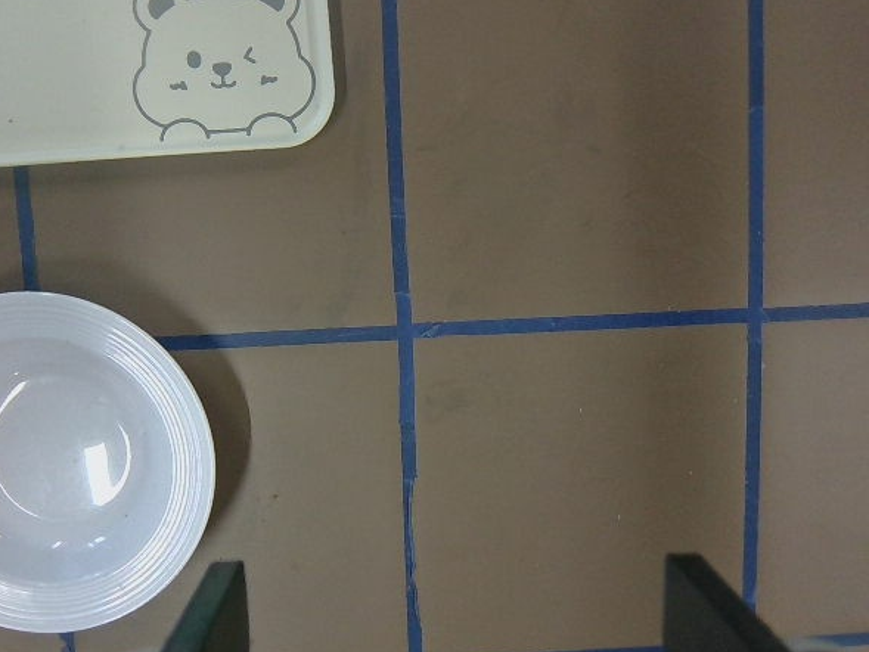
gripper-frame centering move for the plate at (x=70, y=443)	0.237 meters to the left, then 0.055 meters down
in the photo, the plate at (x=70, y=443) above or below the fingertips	above
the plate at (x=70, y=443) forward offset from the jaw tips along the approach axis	0.300 meters
